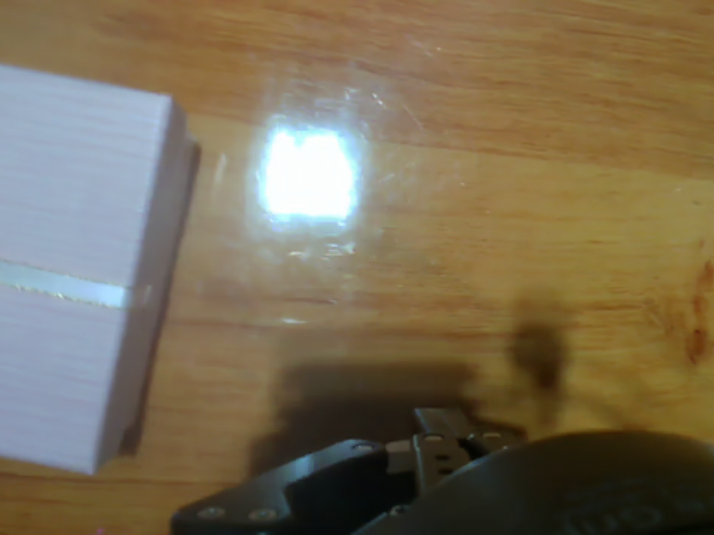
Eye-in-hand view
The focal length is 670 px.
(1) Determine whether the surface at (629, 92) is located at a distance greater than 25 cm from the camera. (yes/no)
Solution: yes
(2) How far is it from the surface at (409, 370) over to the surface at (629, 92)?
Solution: 17.7 cm
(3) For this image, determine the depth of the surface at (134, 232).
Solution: 25.8 cm
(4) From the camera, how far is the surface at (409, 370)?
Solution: 34.0 cm
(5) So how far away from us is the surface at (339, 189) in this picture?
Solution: 33.6 cm
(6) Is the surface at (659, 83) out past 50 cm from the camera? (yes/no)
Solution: no
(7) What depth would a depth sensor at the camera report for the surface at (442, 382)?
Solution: 34.1 cm
